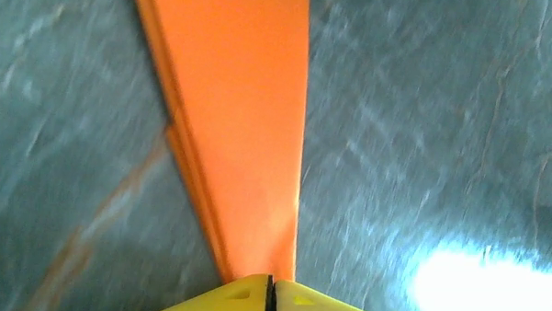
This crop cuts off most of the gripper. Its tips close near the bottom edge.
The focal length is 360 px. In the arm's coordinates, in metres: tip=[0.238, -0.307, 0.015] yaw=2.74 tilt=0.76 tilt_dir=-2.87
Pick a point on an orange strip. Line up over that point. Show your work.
Orange strip: pixel (240, 84)
Going straight down, the gripper lands at: (263, 296)
Gap right in the image ~ -0.007 m
Gap up in the image ~ 0.056 m
Image right, in the arm's axes = (cos(yaw), sin(yaw)) = (cos(2.74), sin(2.74)) = (-0.920, 0.391)
Image up, in the arm's axes = (-sin(yaw), cos(yaw)) = (-0.391, -0.920)
Move = gap right * image right + gap up * image up = -0.007 * (-0.920, 0.391) + 0.056 * (-0.391, -0.920) = (-0.015, -0.054) m
Target = tip + move = (0.238, -0.307) + (-0.015, -0.054) = (0.223, -0.361) m
Distance to move = sqrt((-0.015)**2 + (-0.054)**2) = 0.056 m
Lined up before the move (within 0.02 m)? 0.056 >= 0.02, so no
